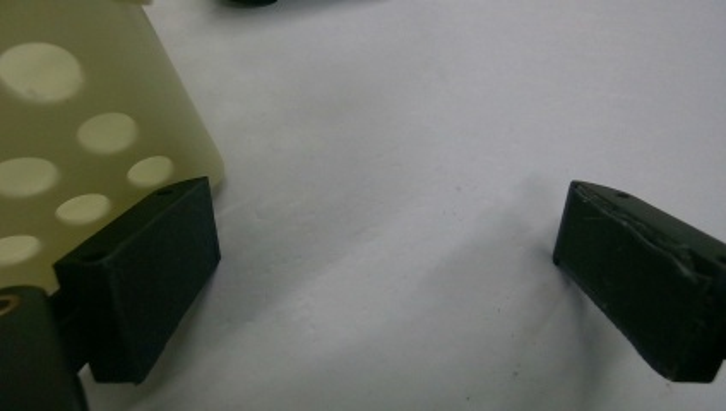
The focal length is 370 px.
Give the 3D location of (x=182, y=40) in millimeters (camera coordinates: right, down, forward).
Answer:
(-63, -58, 128)

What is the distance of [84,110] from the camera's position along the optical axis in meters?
0.061

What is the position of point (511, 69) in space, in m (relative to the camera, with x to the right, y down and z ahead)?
(0.051, -0.047, 0.127)

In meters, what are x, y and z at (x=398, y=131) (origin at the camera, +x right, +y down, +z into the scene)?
(0.011, -0.023, 0.115)

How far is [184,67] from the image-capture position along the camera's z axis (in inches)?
4.85

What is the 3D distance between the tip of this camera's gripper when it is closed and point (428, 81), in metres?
0.047

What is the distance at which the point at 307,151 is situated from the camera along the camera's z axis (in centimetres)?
11.2

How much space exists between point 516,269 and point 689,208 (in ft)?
0.189

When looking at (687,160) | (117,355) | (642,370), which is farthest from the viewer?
(687,160)

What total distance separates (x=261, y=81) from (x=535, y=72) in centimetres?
9.3

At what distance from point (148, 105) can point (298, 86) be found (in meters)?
0.059

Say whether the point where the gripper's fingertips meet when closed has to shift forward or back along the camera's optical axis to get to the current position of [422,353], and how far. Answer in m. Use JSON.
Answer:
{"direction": "back", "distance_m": 0.022}

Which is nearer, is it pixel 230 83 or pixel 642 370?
pixel 642 370

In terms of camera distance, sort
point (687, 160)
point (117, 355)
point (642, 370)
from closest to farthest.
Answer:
point (117, 355)
point (642, 370)
point (687, 160)

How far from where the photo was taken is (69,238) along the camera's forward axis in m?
0.081

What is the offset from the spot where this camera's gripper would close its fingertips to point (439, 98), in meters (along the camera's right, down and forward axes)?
(0.015, -0.037, 0.009)

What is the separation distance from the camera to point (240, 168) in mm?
109

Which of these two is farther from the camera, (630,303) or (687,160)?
(687,160)

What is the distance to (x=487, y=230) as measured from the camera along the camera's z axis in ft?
0.337

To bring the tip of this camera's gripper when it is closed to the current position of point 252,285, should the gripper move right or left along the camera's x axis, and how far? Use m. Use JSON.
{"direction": "left", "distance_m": 0.038}

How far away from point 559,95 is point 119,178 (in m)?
0.129

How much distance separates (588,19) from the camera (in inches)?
5.48

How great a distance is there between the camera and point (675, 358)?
6.0cm

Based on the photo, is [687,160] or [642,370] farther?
[687,160]

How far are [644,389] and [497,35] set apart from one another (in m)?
0.117

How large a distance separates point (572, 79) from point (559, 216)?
0.053m

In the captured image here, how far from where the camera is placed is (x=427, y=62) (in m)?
0.127
